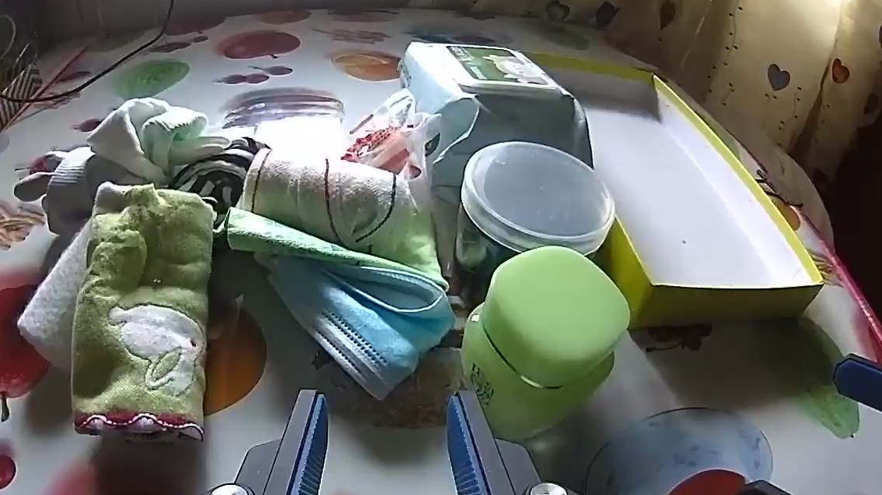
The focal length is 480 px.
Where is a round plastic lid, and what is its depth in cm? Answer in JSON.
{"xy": [526, 195], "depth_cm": 19.6}
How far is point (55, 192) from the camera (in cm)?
22.2
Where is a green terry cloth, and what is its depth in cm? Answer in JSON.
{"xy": [140, 318], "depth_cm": 17.1}
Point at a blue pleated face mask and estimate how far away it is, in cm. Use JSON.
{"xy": [375, 318], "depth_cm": 19.3}
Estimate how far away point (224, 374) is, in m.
0.200
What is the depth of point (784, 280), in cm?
24.0
